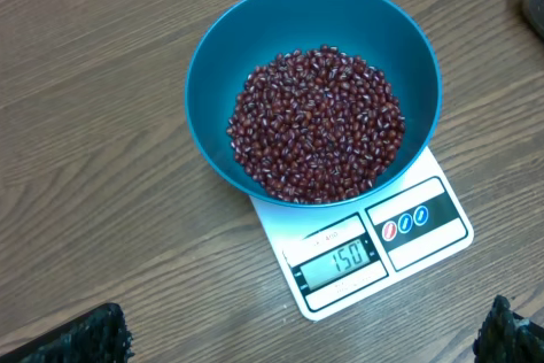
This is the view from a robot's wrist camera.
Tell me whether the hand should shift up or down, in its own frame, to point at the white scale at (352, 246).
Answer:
down
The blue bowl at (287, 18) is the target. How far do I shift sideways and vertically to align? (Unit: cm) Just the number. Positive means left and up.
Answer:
+2, +7
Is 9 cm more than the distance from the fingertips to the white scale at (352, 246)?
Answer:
No
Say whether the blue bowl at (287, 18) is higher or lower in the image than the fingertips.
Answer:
Higher
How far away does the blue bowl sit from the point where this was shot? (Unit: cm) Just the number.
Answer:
29
